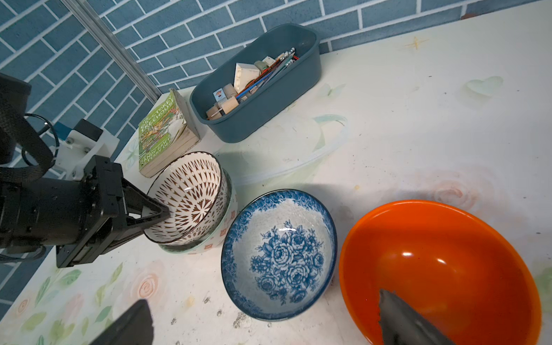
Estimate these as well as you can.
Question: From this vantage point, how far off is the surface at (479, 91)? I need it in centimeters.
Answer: 31.3cm

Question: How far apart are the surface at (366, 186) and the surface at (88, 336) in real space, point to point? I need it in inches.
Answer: 16.5in

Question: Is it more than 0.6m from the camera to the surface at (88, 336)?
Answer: no

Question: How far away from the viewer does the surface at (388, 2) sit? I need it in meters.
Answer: 0.425m

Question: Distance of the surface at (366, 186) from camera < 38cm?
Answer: yes

